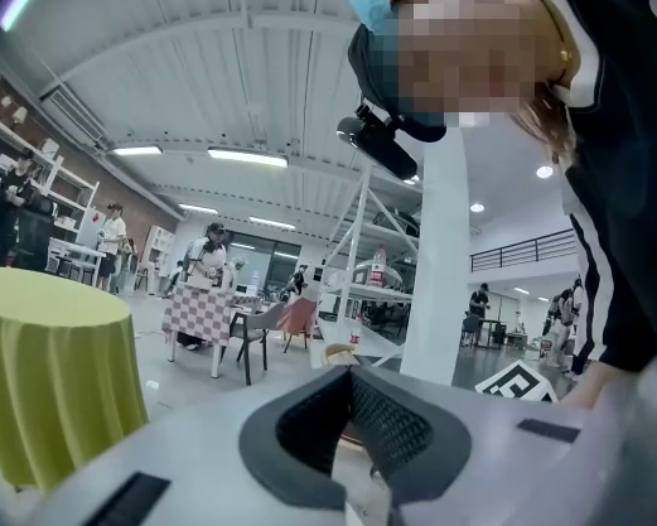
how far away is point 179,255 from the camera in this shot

roughly 4.64 m

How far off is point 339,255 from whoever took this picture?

roughly 2.34 m

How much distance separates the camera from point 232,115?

roughly 2.05 m

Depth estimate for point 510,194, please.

roughly 4.66 m

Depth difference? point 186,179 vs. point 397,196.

roughly 2.22 m

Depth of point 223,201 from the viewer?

roughly 4.38 m

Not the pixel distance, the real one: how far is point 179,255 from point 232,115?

roughly 4.22 m

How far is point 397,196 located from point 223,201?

roughly 4.37 m

